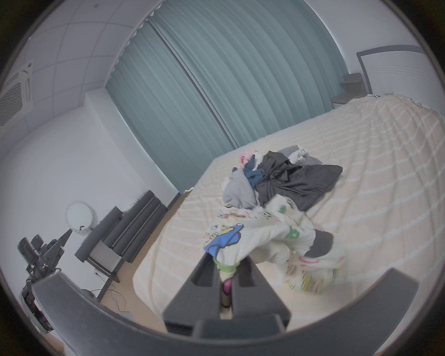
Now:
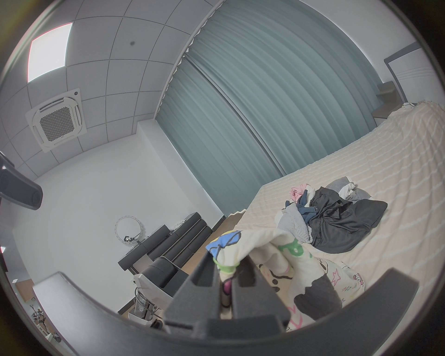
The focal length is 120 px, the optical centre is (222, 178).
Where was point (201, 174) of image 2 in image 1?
[153, 149]
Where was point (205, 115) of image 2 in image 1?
[159, 83]
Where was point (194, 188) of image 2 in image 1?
[145, 164]
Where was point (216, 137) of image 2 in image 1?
[168, 107]
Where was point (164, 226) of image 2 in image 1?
[115, 208]
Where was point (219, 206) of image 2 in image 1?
[173, 183]
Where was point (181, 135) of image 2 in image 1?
[132, 106]
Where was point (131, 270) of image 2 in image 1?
[90, 261]
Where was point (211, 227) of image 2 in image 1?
[166, 205]
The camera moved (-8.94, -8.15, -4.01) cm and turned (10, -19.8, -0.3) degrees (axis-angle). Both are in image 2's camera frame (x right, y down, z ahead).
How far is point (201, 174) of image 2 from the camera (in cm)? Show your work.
In image 1: (153, 149)
Lens distortion: too large to triangulate
Depth ~ 245.8 cm
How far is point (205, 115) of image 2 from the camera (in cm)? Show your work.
In image 1: (159, 83)
Lens distortion: too large to triangulate
Depth ~ 179.1 cm
